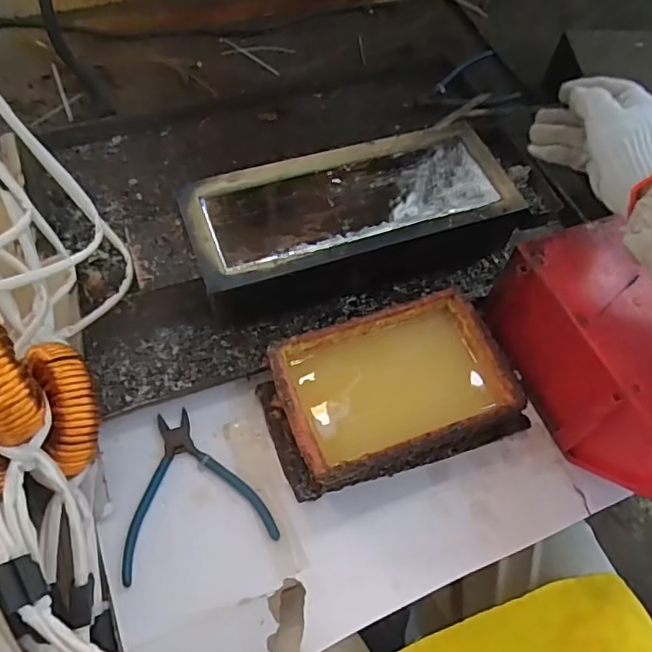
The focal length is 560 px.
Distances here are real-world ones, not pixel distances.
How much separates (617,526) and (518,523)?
100.1cm

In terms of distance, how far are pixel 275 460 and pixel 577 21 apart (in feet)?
3.088

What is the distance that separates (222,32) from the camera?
86.9 centimetres

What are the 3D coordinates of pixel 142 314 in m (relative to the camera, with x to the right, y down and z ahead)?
(-0.191, -0.012, 0.582)

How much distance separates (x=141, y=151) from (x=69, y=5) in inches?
12.09

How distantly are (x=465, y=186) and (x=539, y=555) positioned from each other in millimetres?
400

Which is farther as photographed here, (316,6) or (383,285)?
(316,6)

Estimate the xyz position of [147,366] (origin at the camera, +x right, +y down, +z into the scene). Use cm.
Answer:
(-17.6, 4.0, 55.4)

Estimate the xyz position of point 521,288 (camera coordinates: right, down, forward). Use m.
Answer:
(0.184, -0.035, 0.526)

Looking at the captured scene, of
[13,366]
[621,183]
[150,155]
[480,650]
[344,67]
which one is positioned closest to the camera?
[13,366]

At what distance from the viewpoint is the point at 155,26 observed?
855 mm

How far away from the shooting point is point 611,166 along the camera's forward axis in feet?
1.453

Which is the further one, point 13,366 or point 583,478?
point 583,478

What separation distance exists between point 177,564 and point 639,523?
1.222 metres

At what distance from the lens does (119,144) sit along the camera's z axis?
71.1cm

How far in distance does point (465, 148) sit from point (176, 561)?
1.675ft

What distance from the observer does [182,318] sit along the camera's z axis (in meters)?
0.577

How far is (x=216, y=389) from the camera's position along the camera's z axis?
545 mm

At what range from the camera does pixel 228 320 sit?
57.6 cm

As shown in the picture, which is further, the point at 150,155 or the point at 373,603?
the point at 150,155

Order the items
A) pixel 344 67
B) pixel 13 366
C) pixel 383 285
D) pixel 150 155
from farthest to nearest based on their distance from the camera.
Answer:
pixel 344 67
pixel 150 155
pixel 383 285
pixel 13 366

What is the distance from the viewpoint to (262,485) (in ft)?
1.633

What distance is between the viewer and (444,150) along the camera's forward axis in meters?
0.625
